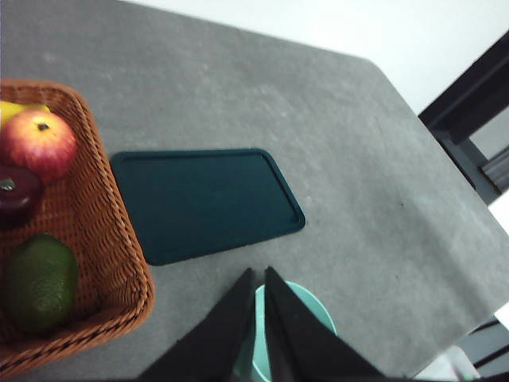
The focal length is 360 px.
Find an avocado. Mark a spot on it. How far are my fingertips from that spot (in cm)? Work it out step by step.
Where the fingertips would meet: at (263, 278), depth ≈ 12.3 cm
Avocado: at (39, 280), depth ≈ 29.3 cm
Ahead = object depth − fingertip depth = 29.3 − 12.3 = 17.0 cm
Right of the fingertips ≈ -17.9 cm
Down from the fingertips ≈ 4.2 cm
Straight-line distance = √(ahead² + right² + down²) = √(17.0² + (-17.9)² + 4.2²) = 25.0 cm
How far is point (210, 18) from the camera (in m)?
0.793
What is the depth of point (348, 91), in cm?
93.7
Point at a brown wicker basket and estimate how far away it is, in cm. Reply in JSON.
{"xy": [120, 263], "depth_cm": 34.4}
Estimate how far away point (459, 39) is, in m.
1.212
